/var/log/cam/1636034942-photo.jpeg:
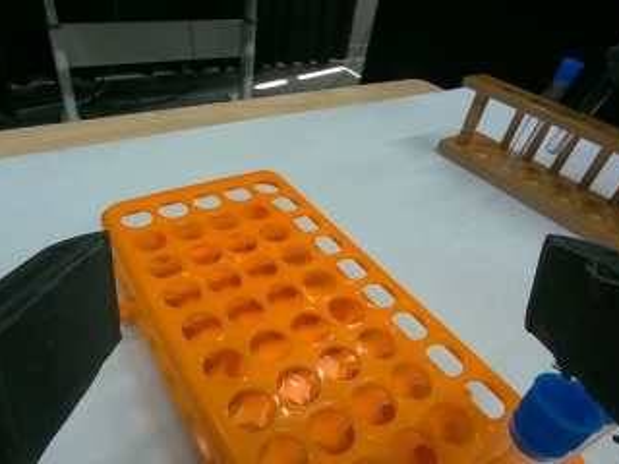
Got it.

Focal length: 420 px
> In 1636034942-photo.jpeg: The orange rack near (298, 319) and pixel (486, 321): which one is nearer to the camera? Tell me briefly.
The orange rack near (298, 319).
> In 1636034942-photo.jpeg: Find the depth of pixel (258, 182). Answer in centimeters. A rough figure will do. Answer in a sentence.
Pixel (258, 182) sits about 29 centimeters away.
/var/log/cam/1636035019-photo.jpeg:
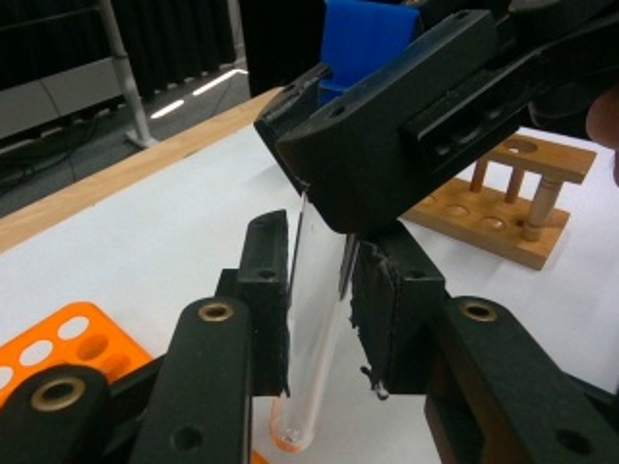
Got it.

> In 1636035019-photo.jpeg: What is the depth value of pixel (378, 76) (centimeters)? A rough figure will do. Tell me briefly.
Depth: 7 centimeters.
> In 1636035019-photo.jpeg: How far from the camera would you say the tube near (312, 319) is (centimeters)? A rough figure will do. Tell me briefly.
Maybe 9 centimeters.
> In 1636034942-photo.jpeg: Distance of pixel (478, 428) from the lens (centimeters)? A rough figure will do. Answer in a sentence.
It's about 17 centimeters away.
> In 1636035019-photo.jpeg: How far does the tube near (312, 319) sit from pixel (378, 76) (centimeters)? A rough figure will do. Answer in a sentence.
It's about 5 centimeters.
